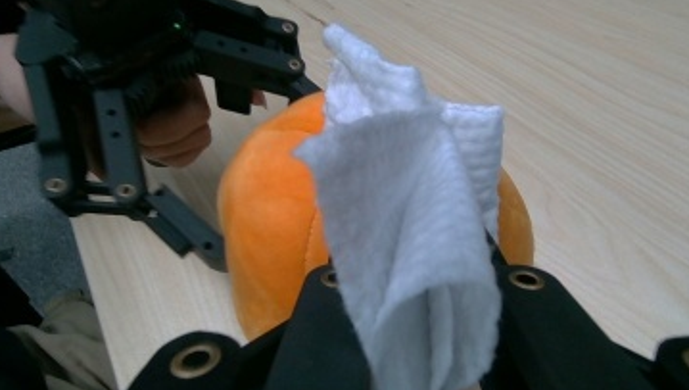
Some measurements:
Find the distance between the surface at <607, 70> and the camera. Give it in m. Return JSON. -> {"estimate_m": 0.306}
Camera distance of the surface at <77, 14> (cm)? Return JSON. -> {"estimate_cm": 15.4}
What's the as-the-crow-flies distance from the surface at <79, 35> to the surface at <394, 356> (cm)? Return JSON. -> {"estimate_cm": 17.1}
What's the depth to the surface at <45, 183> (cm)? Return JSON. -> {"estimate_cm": 14.9}
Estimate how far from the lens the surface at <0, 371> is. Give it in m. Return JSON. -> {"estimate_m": 0.287}
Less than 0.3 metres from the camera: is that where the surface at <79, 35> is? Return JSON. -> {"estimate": true}
